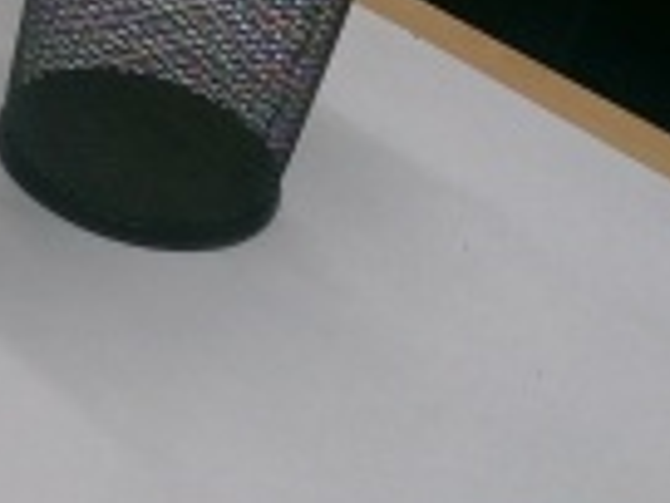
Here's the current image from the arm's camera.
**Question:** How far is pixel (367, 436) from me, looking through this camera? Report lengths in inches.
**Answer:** About 9.6 in from the camera.

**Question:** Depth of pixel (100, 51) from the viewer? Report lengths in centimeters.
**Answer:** About 24.7 cm from the camera.

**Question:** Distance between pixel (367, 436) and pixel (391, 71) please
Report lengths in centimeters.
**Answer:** Somewhere around 20.6 cm.

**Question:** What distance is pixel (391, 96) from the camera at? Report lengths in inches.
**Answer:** The depth is 15.7 in.

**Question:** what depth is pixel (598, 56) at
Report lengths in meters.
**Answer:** About 1.807 m from the camera.

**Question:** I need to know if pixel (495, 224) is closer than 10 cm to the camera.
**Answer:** no

